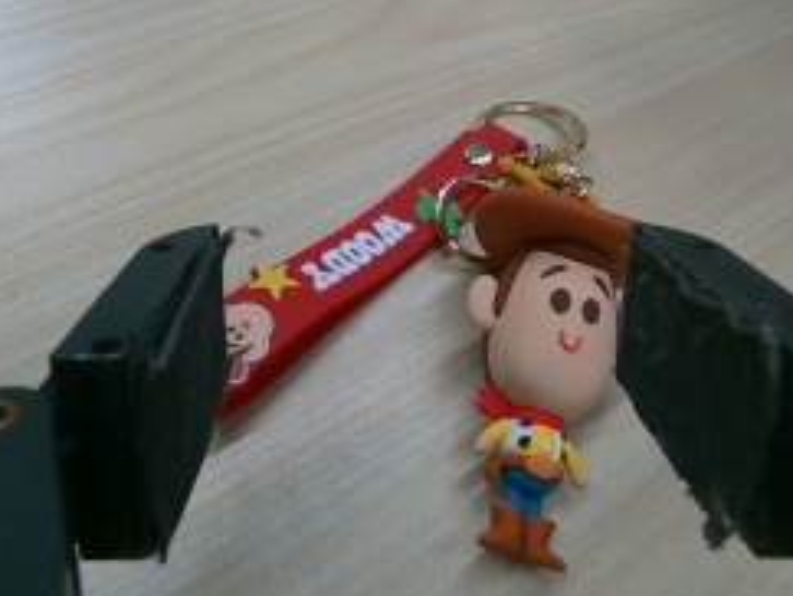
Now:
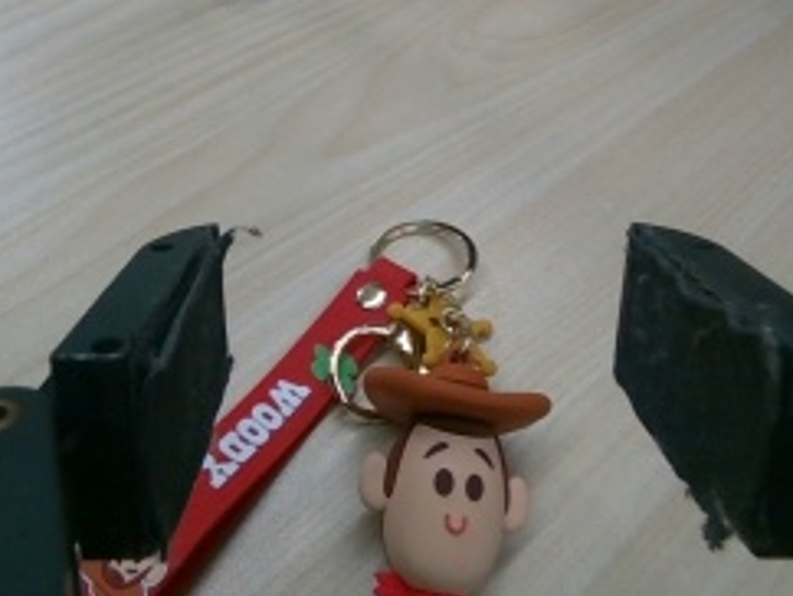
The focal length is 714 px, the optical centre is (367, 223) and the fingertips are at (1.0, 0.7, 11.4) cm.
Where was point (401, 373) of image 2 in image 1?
[523, 194]
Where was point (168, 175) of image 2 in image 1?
[278, 32]
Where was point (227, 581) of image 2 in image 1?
[320, 384]
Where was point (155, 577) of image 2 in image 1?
[256, 354]
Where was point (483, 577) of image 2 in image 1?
[589, 405]
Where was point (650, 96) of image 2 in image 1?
[765, 30]
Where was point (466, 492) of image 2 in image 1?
[583, 314]
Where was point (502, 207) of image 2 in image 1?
[610, 104]
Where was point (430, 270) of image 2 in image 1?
[540, 140]
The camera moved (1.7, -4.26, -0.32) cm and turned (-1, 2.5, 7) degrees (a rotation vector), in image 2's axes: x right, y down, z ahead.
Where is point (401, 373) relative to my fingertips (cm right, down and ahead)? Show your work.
Match in image 1: (523, 194)
Lens distortion: small
With the camera's turn undone = (523, 194) rotated by (1, -2.5, -7) degrees = (485, 165)
Disparity in y = 165 - 373 = -208 px
Pixels from centre = 165 - 223 = -58 px
Depth = (focal length × move down - pixels from centre × move ahead) / disparity = (714 × (-4.26) - (-58) × (-0.32)) / (-208) = (-3041.64 - 18.56) / (-208) = -3060.2 / (-208) = 14.7 cm
Right of the camera = (x - centre x) × depth / focal length = (401 - 367) × 14.7 / 714 = 0.7 cm
Down from the camera = (y - centre y) × depth / focal length = (373 - 223) × 14.7 / 714 = 3.1 cm
From the fingertips = (right, down, depth) - fingertips = (0.7, 3.1, 14.7) - (1.0, 0.7, 11.4) = (-0.3, 2.4, 3.3) cm
If I closed now, would that point be between the fingertips? no
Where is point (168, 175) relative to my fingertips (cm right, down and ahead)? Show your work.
Match in image 1: (278, 32)
Lens distortion: small
With the camera's turn undone = (278, 32) rotated by (1, -2.5, -7) degrees = (222, 32)
Disparity in y = 32 - 175 = -143 px
Pixels from centre = 32 - 223 = -191 px
Depth = (focal length × move down - pixels from centre × move ahead) / disparity = (714 × (-4.26) - (-191) × (-0.32)) / (-143) = (-3041.64 - 61.12) / (-143) = -3102.76 / (-143) = 21.7 cm
Right of the camera = (x - centre x) × depth / focal length = (168 - 367) × 21.7 / 714 = -6.0 cm
Down from the camera = (y - centre y) × depth / focal length = (175 - 223) × 21.7 / 714 = -1.5 cm
From the fingertips = (right, down, depth) - fingertips = (-6.0, -1.5, 21.7) - (1.0, 0.7, 11.4) = (-7.0, -2.2, 10.3) cm
If I closed now, would that point be between the fingertips? no
